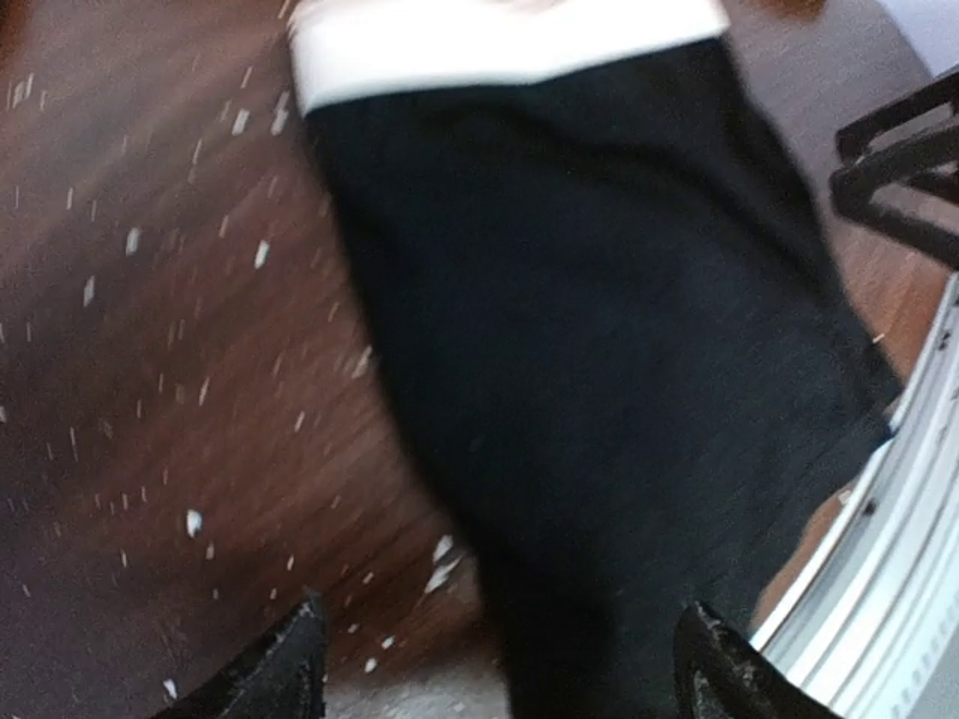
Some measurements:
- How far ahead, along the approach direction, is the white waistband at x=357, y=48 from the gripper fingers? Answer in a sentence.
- Only counting the approach direction, the white waistband at x=357, y=48 is forward of the fingertip plane by 9.5 cm.
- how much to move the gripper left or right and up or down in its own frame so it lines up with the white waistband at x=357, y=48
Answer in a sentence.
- To line the gripper up with the white waistband at x=357, y=48 in its own frame, it should move 4.4 cm to the left and 12.3 cm up.
